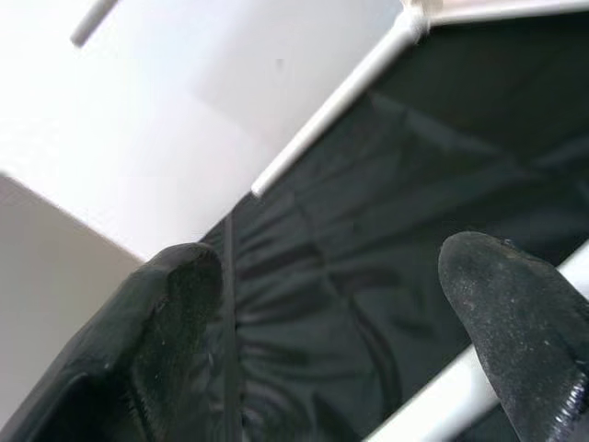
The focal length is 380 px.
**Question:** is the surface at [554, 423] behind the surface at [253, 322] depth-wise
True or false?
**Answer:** False

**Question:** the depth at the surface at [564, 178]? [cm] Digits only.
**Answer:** 29.3

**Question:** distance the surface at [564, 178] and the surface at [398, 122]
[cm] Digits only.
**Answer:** 27.6

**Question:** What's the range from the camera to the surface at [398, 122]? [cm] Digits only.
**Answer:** 54.0

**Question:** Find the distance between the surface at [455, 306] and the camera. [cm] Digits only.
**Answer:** 9.8

